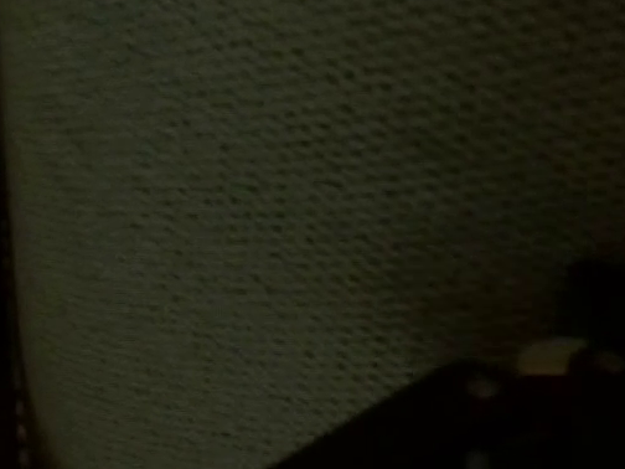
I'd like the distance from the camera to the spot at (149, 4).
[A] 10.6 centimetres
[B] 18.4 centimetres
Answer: B
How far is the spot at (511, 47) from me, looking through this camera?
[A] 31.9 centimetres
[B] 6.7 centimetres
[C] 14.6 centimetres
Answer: C
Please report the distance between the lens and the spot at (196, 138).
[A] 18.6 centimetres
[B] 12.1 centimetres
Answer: A
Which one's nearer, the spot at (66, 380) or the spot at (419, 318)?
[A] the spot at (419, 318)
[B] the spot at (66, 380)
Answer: A
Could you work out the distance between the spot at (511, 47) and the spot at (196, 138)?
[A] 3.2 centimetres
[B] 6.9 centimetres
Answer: B
